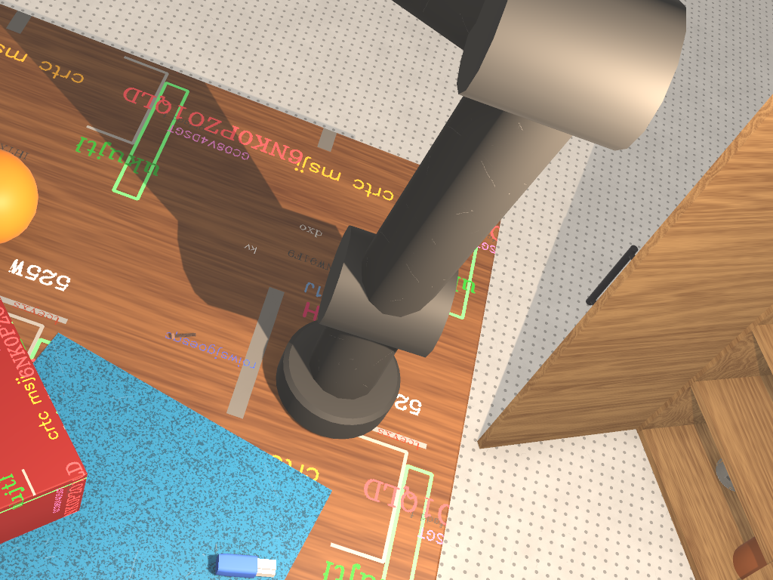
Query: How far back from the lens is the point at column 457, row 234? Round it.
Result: The point at column 457, row 234 sits about 68 centimeters away.
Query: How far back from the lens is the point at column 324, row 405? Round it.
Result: The point at column 324, row 405 sits about 91 centimeters away.
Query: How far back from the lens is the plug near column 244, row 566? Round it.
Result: The plug near column 244, row 566 sits about 84 centimeters away.
